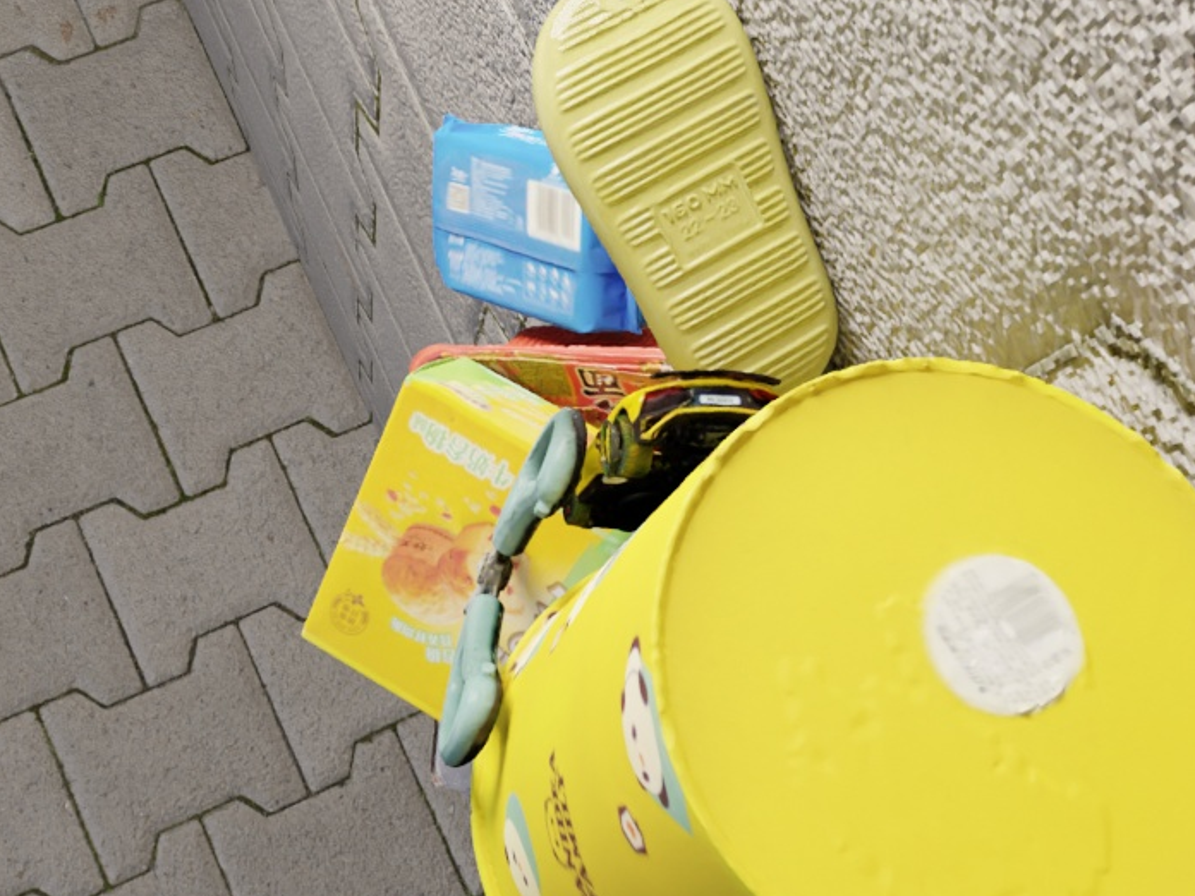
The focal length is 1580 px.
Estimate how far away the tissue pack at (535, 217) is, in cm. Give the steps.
Edges: (448, 115), (570, 331)
Physical size across the line of sight ≈ 13.2 cm
Size in the image = √((570 - 448)² + (331 - 115)²) = 248 px
Depth = focal length × physical size / size in the image = 1580 × 13.2 / 248 = 84.1 cm
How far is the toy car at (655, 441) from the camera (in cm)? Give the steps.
Edges: (568, 523), (729, 371)
Physical size across the line of sight ≈ 9.1 cm
Size in the image = √((729 - 568)² + (523 - 371)²) = 221 px
Depth = focal length × physical size / size in the image = 1580 × 9.1 / 221 = 65.1 cm
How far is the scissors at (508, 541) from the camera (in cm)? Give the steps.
Edges: (567, 409), (447, 764)
Physical size across the line of sight ≈ 15.6 cm
Size in the image = √((567 - 447)² + (764 - 409)²) = 375 px
Depth = focal length × physical size / size in the image = 1580 × 15.6 / 375 = 65.7 cm
